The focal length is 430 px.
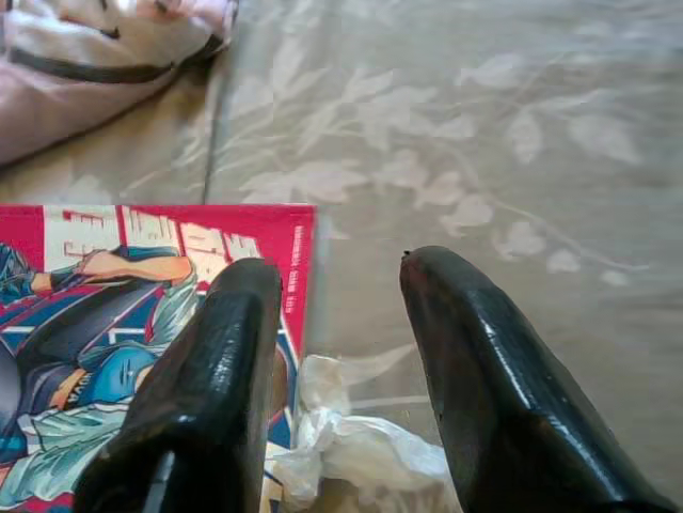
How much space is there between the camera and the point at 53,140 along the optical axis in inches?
10.43

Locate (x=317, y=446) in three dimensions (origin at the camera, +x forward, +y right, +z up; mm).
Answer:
(168, -9, -76)

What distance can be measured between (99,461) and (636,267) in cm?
21.7

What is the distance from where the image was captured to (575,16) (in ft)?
0.913

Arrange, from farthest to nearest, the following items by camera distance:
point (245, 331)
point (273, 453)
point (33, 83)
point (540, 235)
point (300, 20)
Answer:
point (300, 20) > point (33, 83) > point (540, 235) > point (273, 453) > point (245, 331)

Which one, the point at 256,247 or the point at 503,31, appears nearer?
the point at 256,247

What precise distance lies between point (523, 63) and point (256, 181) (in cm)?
17.9

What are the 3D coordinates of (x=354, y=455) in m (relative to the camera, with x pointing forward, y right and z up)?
(0.170, 0.006, -0.080)

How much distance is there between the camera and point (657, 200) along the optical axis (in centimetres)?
20.9

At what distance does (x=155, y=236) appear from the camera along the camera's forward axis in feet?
0.734

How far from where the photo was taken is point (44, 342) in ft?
0.659

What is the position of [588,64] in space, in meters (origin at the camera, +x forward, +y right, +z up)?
(0.257, 0.150, 0.112)

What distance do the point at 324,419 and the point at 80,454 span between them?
10.1 centimetres

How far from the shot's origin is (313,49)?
0.952 ft

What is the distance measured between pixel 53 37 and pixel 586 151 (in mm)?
315

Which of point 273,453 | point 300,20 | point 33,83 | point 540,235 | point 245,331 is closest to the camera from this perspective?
point 245,331

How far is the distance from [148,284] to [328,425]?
0.111 meters

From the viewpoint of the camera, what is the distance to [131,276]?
0.214 meters

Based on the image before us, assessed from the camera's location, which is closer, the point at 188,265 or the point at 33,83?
the point at 188,265

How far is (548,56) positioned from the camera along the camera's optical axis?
0.264 metres

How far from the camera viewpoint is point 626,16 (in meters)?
0.272

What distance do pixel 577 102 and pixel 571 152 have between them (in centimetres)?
3.8

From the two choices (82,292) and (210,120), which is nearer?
(82,292)
